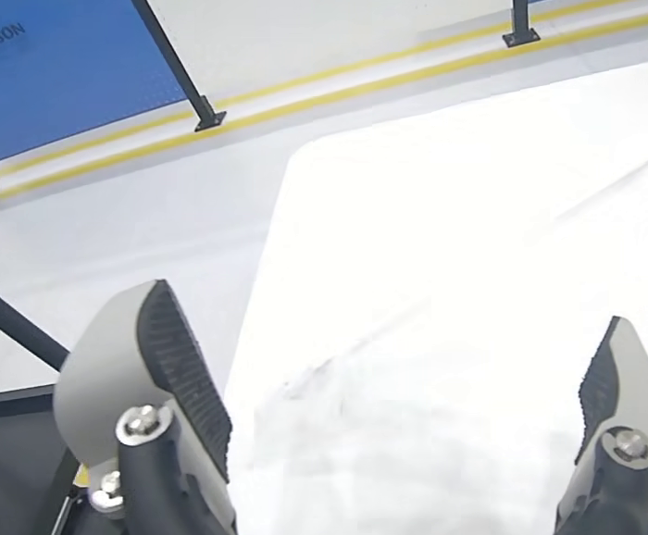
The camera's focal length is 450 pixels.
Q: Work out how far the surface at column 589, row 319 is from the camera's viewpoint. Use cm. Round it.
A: about 19 centimetres
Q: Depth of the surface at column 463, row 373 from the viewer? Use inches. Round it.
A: about 8 inches
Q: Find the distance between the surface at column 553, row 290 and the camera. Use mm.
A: about 211 millimetres
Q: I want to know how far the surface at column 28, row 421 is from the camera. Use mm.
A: about 562 millimetres
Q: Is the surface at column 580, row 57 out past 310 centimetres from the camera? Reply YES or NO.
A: NO
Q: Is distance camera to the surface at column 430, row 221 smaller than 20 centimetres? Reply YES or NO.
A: NO
